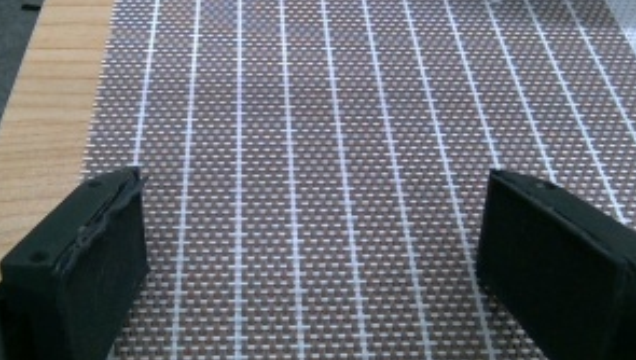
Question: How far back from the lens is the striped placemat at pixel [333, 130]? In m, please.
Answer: It's roughly 0.121 meters from the lens.

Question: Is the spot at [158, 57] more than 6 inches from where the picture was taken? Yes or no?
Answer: No

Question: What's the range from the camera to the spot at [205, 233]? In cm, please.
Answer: The depth is 10.5 centimeters.

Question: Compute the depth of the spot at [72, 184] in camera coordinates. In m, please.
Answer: About 0.108 meters.

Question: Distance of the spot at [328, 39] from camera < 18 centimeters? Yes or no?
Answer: Yes

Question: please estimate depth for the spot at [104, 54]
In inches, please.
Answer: I'd estimate 5.0 inches.

